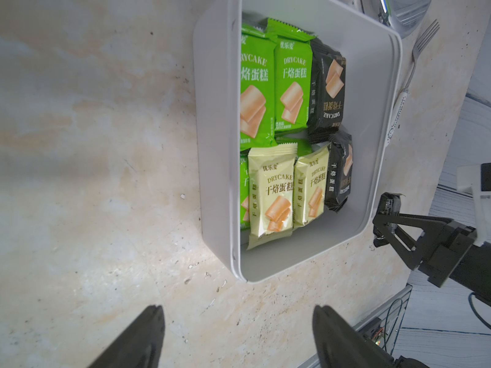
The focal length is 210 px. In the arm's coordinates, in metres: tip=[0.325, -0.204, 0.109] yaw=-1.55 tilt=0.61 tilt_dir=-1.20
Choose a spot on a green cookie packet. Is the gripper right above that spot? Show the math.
Green cookie packet: pixel (257, 56)
Going straight down, the gripper lands at: (167, 229)
Error right in the picture ≈ 0.057 m
Error up in the picture ≈ 0.119 m
Picture right, in the arm's axes = (cos(yaw), sin(yaw)) = (cos(-1.55), sin(-1.55)) = (0.021, -1.000)
Picture up, in the arm's axes = (-sin(yaw), cos(yaw)) = (1.000, 0.021)
Move = error right · picture right + error up · picture up = 0.057 · (0.021, -1.000) + 0.119 · (1.000, 0.021) = (0.120, -0.055) m
Target = tip + move = (0.325, -0.204) + (0.120, -0.055) = (0.445, -0.259) m
Length of the move = √(0.120² + (-0.055)²) = 0.132 m
Lined up (within 0.02 m)? 0.132 ≥ 0.02, so no
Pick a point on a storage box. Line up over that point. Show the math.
Storage box: pixel (369, 45)
Going straight down, the gripper lands at: (167, 229)
Error right in the picture ≈ 0.181 m
Error up in the picture ≈ 0.144 m
Picture right, in the arm's axes = (cos(yaw), sin(yaw)) = (cos(-1.55), sin(-1.55)) = (0.021, -1.000)
Picture up, in the arm's axes = (-sin(yaw), cos(yaw)) = (1.000, 0.021)
Move = error right · picture right + error up · picture up = 0.181 · (0.021, -1.000) + 0.144 · (1.000, 0.021) = (0.148, -0.178) m
Target = tip + move = (0.325, -0.204) + (0.148, -0.178) = (0.473, -0.382) m
Length of the move = √(0.148² + (-0.178)²) = 0.231 m
Lined up before moving (within 0.02 m)? 0.231 ≥ 0.02, so no
